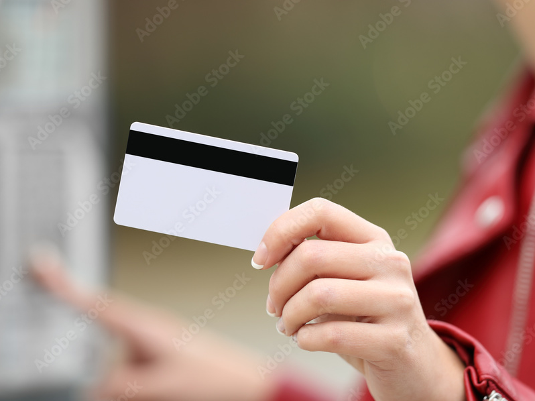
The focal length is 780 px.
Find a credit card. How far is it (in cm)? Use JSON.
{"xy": [203, 186], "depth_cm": 38.6}
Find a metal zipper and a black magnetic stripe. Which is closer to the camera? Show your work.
Metal zipper: at (531, 249), depth ~ 47.0 cm
Black magnetic stripe: at (211, 158), depth ~ 38.3 cm
Depths: 38.3 < 47.0
Closer: black magnetic stripe
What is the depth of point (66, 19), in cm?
65.2
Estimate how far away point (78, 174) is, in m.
0.69
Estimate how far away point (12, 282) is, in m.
0.64
